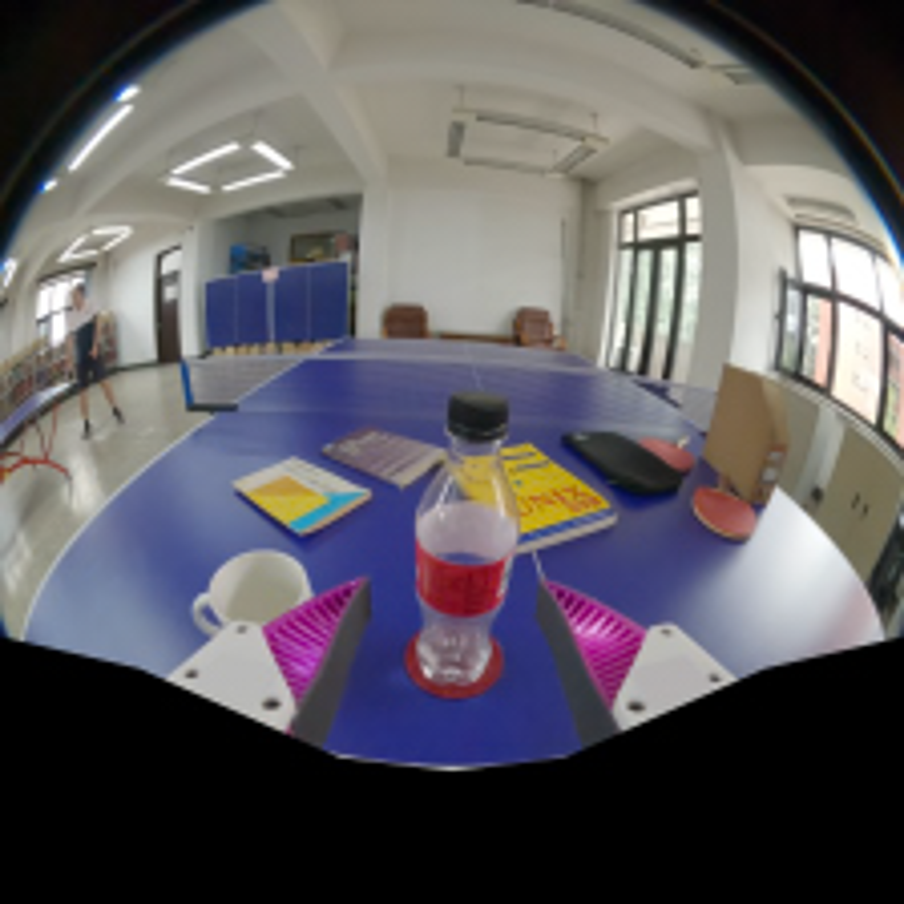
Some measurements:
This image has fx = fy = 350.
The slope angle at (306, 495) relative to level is 4 degrees.
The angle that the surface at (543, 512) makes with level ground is 1 degree.
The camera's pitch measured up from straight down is 64 degrees.
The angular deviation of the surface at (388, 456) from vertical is 89 degrees.
